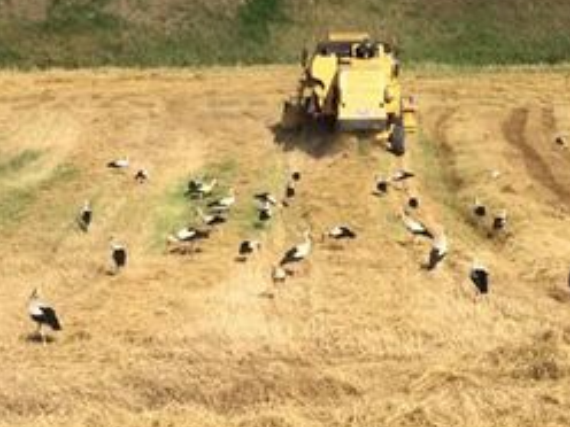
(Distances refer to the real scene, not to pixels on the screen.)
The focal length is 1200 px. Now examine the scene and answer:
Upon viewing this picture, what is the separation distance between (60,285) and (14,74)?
2766cm

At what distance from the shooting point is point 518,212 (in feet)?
66.5

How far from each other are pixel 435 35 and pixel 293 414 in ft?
137

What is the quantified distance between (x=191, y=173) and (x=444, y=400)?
1455cm

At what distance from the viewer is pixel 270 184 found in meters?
22.9

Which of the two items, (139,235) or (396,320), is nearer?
(396,320)

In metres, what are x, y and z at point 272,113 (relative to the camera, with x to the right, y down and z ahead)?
(-0.33, -2.71, 32.57)

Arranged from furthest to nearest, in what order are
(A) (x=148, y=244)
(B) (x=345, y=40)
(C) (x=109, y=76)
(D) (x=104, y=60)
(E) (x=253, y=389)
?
(D) (x=104, y=60) > (C) (x=109, y=76) > (B) (x=345, y=40) > (A) (x=148, y=244) > (E) (x=253, y=389)

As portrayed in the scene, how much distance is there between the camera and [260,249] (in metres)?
17.9

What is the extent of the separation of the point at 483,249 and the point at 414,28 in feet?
112

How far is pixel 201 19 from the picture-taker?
168 ft

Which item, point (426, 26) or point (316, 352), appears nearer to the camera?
point (316, 352)

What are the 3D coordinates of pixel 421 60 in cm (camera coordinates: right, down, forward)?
(547, -611, 4762)

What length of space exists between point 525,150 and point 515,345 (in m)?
16.0

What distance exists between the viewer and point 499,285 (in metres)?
15.5

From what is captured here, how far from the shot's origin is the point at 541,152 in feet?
88.6

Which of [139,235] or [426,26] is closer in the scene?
[139,235]

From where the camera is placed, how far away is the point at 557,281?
15.7m

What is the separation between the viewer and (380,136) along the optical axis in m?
27.9

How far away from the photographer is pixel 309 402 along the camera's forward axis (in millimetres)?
10689

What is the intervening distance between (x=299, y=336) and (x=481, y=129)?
1792 centimetres

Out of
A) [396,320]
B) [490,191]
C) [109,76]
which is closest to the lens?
[396,320]

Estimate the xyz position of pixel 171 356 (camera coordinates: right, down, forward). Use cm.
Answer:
(-113, 144, 1220)
